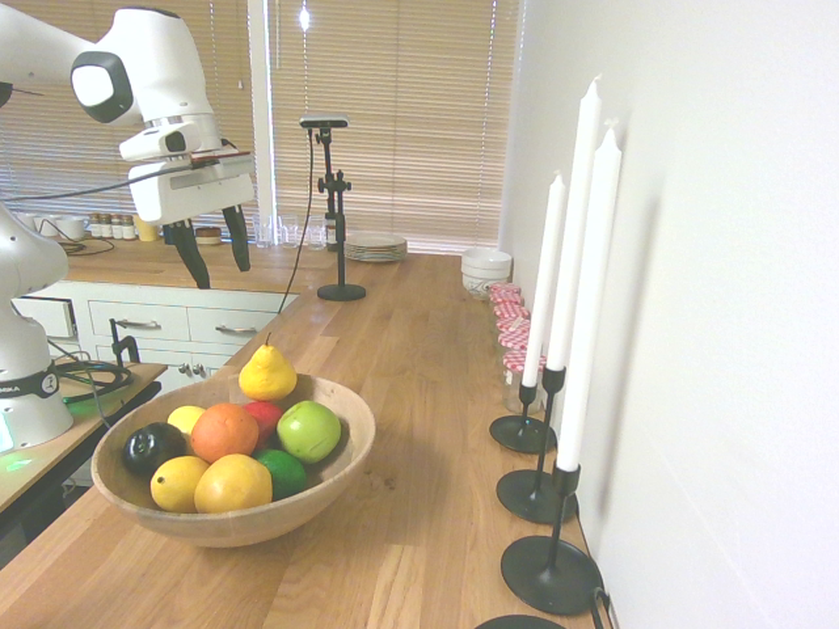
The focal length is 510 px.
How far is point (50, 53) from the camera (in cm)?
74.8
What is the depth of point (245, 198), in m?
0.772
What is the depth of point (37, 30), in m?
0.731
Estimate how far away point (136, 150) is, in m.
0.613
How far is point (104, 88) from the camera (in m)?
0.636
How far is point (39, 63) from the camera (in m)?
0.745
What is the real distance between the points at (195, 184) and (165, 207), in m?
0.065
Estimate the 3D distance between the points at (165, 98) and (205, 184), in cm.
11.1
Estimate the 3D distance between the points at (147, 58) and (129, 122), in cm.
11.1
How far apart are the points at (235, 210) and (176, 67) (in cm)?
20.0
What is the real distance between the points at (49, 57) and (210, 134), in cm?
31.2
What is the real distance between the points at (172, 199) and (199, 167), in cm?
7.2
